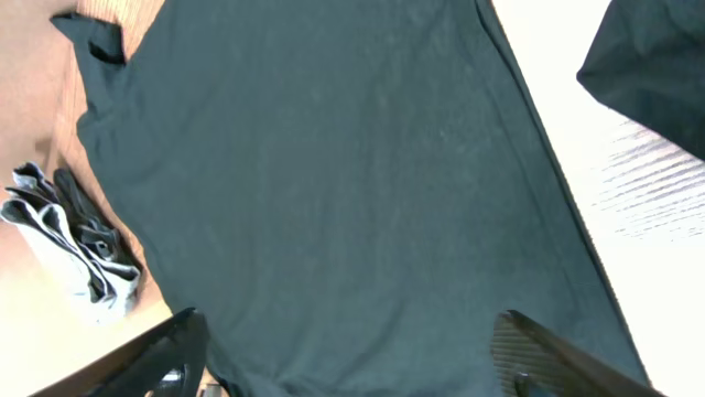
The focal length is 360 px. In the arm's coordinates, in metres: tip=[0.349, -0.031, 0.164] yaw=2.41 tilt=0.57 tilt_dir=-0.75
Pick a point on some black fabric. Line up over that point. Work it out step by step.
Black fabric: at (326, 171)
Going straight down, the gripper lands at: (497, 159)
Error right in the image ≈ -0.137 m
Error up in the image ≈ -0.037 m
Image right, in the arm's axes = (cos(yaw), sin(yaw)) = (cos(2.41), sin(2.41)) = (-0.744, 0.668)
Image up, in the arm's axes = (-sin(yaw), cos(yaw)) = (-0.668, -0.744)
Move = error right × image right + error up × image up = -0.137 × (-0.744, 0.668) + (-0.037) × (-0.668, -0.744) = (0.127, -0.064) m
Target = tip + move = (0.349, -0.031) + (0.127, -0.064) = (0.476, -0.095) m
Length of the move = √(0.127² + (-0.064)²) = 0.142 m
Lined up to begin with (within 0.02 m)? 0.142 ≥ 0.02, so no
